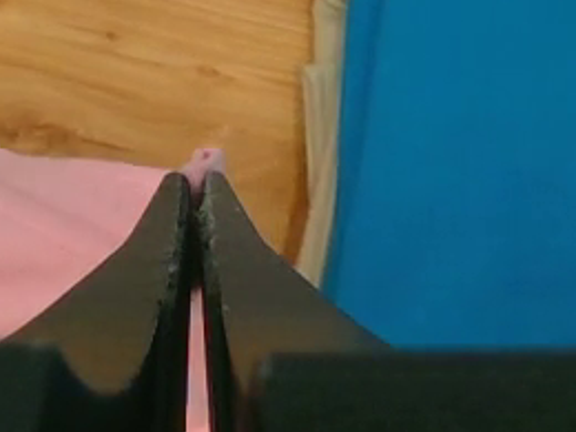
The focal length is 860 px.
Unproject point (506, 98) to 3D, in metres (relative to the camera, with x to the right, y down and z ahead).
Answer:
(0.084, -0.046, 0.337)

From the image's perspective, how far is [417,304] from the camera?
0.314m

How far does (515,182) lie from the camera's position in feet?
1.084

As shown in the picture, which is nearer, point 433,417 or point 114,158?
point 433,417

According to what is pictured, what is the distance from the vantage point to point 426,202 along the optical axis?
0.322 metres

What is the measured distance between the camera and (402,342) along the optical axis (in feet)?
1.019

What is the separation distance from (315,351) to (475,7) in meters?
0.286

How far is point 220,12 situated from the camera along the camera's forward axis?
0.371 m

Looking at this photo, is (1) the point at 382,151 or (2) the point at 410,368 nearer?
(2) the point at 410,368

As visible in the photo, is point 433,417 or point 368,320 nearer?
point 433,417

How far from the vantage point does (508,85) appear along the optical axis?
33.9 centimetres

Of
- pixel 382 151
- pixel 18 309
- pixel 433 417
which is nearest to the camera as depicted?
pixel 433 417

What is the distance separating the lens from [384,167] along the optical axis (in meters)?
0.322

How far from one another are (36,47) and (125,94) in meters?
0.043

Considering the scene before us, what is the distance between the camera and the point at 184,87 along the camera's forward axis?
359 mm

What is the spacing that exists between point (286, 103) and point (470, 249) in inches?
3.94

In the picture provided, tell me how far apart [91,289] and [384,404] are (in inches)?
2.69

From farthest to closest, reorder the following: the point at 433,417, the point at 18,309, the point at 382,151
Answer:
1. the point at 382,151
2. the point at 18,309
3. the point at 433,417

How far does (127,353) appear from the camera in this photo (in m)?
0.081

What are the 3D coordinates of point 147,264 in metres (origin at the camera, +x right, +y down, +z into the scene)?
(-0.017, 0.006, 0.106)

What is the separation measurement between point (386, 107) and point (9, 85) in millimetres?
153

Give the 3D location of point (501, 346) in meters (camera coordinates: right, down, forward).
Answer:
(0.074, 0.044, 0.316)

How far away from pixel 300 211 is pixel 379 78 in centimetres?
6.5
